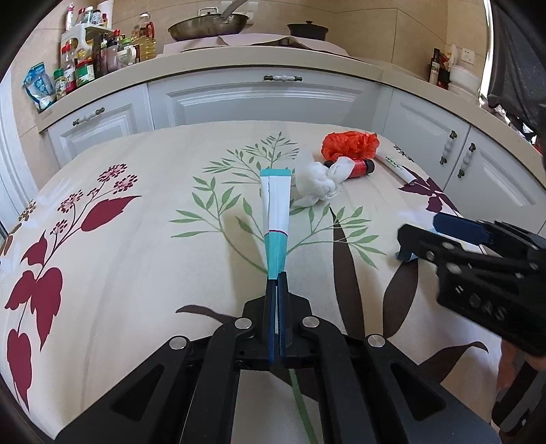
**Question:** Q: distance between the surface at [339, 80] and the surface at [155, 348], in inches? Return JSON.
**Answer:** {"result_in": 31.3}

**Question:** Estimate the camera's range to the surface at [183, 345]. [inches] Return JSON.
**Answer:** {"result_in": 2.5}

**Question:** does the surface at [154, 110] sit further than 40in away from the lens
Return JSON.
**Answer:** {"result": false}

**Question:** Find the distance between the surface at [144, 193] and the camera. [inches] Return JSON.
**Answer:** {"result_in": 8.0}

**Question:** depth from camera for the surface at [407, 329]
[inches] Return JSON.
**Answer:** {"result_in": 4.4}

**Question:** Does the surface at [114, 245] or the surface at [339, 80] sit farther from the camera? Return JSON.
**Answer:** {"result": "surface at [339, 80]"}

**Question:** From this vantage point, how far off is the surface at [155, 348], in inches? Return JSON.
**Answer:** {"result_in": 3.8}

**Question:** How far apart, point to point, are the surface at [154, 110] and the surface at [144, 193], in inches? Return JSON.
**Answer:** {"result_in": 17.4}

